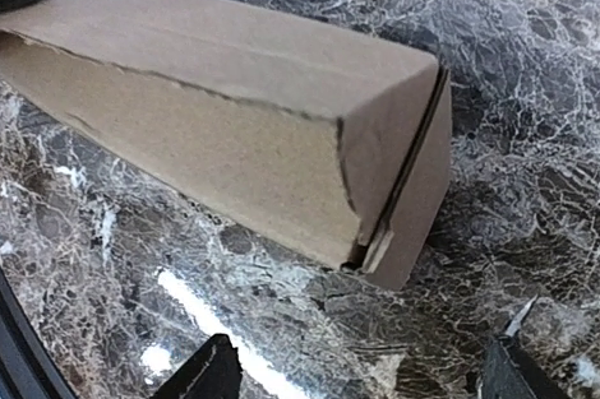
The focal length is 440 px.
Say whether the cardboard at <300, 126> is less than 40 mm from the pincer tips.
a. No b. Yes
a

